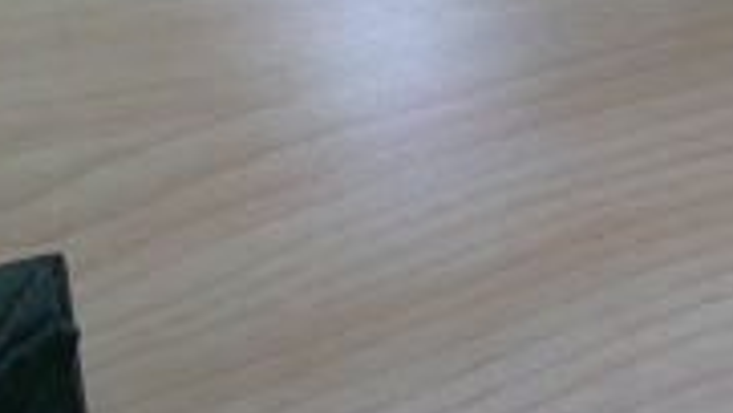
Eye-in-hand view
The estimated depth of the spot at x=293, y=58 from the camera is 19.4 centimetres.
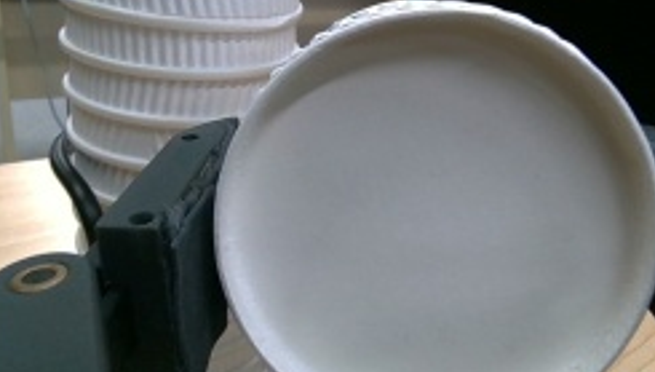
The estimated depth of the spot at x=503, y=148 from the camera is 8.5 centimetres.
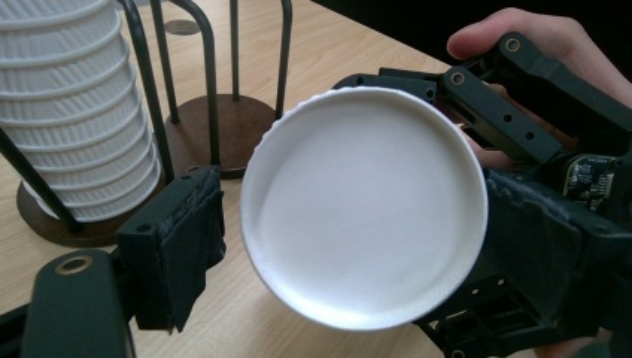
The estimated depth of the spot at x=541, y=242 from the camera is 7.4 centimetres.
